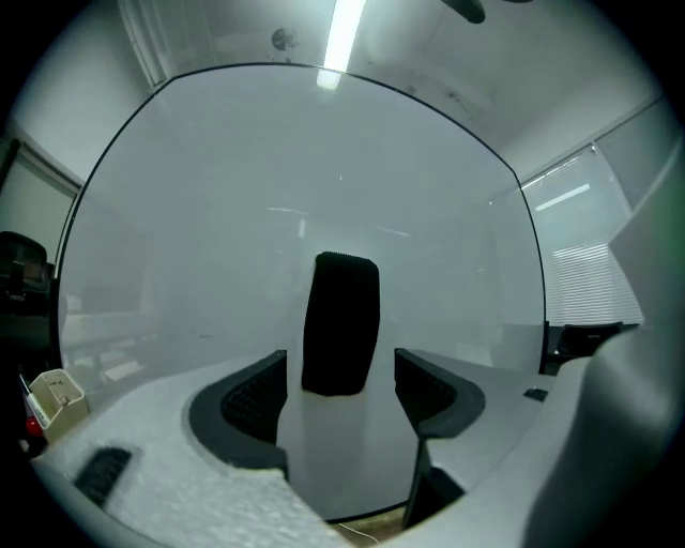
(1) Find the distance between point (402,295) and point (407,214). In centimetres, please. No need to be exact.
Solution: It's about 9 cm.
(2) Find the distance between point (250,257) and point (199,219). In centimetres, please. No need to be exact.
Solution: It's about 7 cm.
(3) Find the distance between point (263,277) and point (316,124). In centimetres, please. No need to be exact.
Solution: It's about 20 cm.
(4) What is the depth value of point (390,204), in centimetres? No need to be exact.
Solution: That's 17 cm.
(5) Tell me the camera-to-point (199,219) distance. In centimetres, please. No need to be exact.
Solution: About 12 cm from the camera.
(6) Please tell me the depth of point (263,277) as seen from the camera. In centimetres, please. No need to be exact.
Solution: I'd say 12 cm.
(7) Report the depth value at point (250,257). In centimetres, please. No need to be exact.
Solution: I'd say 12 cm.
